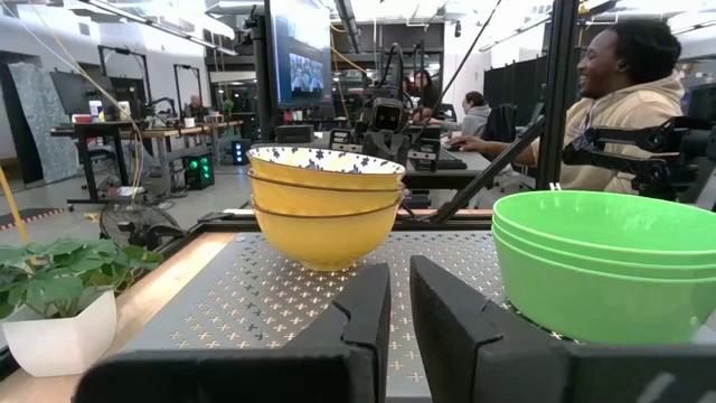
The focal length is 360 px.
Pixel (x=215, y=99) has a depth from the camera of 18.4 feet.
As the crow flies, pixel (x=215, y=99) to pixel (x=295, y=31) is 16.4 feet.
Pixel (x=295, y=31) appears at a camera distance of 3.9 feet.
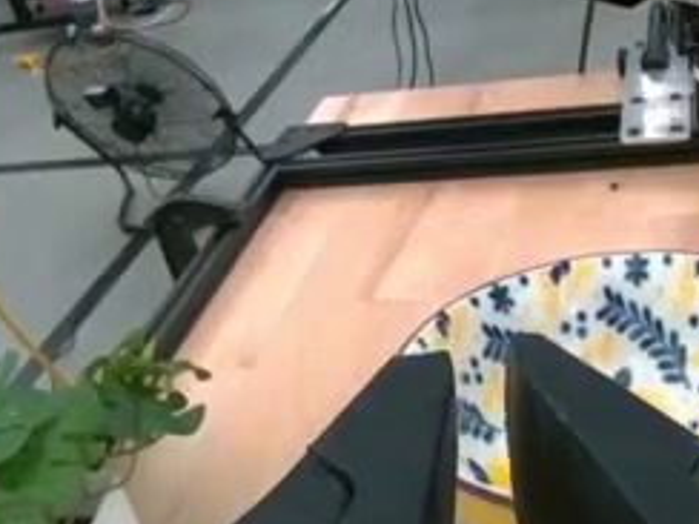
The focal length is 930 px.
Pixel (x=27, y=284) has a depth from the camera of 8.2 feet.
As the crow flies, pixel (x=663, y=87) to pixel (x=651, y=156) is 0.2 feet.
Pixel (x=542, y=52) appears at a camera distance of 9.1 feet.
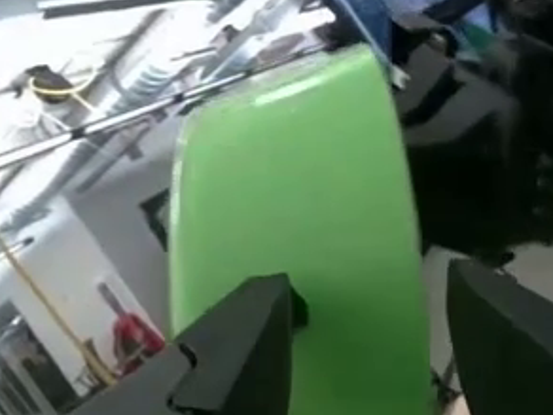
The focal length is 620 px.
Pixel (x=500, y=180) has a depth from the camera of 0.6 feet.
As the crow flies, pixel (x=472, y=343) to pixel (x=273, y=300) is 0.1 feet.
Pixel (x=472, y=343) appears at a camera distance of 0.3 feet.
